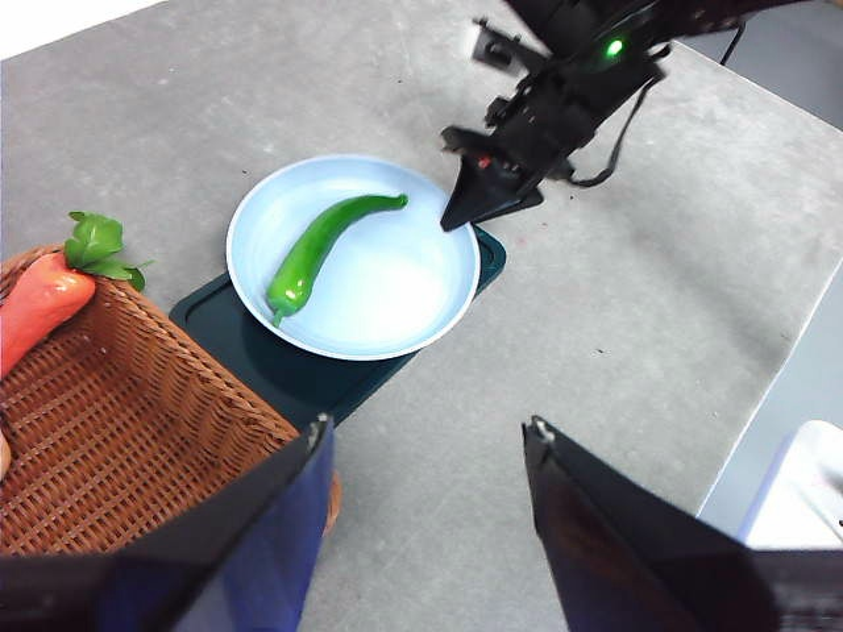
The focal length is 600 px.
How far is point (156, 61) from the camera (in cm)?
65.6
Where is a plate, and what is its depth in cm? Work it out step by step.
Position in the image: (397, 282)
Edge pixels: (227, 258), (478, 258)
Span in the image = 478 - 227 = 251 px
True span ≈ 20.5 cm
Distance = focal length × true span / span in the image = 600 × 20.5 / 251 = 49.0 cm
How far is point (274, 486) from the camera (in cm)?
9.7
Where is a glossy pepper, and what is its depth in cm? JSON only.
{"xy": [291, 286], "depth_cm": 45.7}
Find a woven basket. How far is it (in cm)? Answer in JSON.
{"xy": [127, 424], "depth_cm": 41.4}
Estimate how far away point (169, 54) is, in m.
0.666
